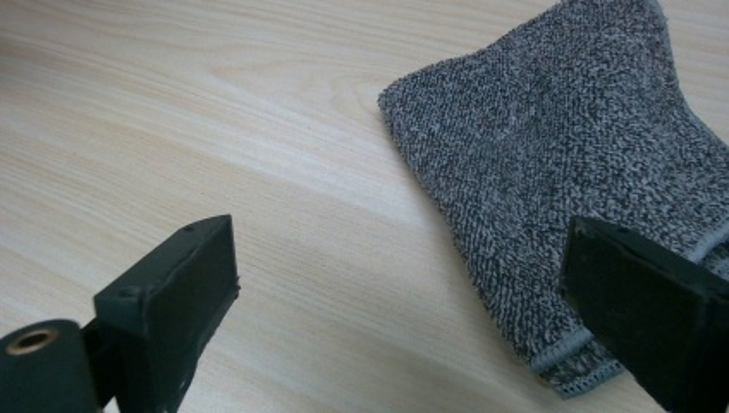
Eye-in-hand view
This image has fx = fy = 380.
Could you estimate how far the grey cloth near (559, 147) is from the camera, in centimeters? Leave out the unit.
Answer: 15
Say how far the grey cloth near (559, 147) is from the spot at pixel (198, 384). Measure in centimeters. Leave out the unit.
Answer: 17
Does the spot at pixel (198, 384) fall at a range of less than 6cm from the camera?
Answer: no
